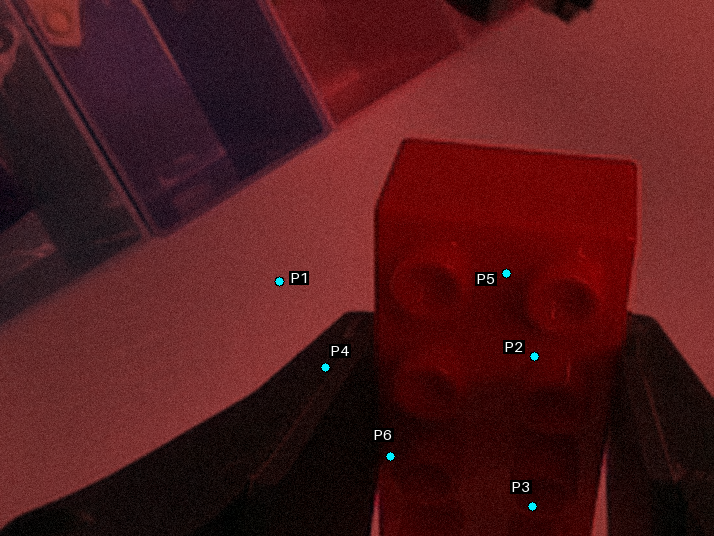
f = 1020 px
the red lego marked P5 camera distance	12.2 centimeters
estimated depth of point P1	42.1 centimeters
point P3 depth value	13.7 centimeters
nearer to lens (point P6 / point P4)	Point P4
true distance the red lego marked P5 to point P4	2.4 centimeters
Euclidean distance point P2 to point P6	2.7 centimeters
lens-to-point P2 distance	12.7 centimeters
